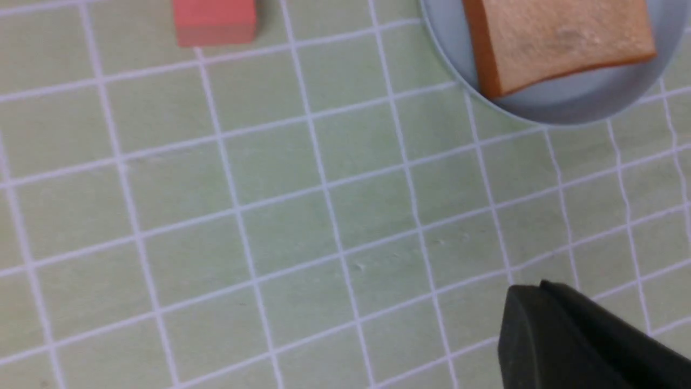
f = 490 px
**Question:** camera to the point at (629,233) longer than camera to the point at (129,185)? Yes or no?
**Answer:** yes

**Question:** Can you tell if the point at (336,248) is more than 20 cm away from the camera? Yes or no?
**Answer:** yes

**Question:** Kindly provide the distance between the point at (456,256) and the point at (336,248).
**Answer:** roughly 7.3 cm

**Question:** Please verify whether the lens is less than 71 cm from the point at (558,275). Yes or no?
**Answer:** yes

**Question:** Can you tell if the point at (482,141) is more than 50 cm away from the camera? Yes or no?
**Answer:** no

**Question:** How far into the scene is the point at (658,29), counting from the camera?
**Answer:** roughly 31.3 cm

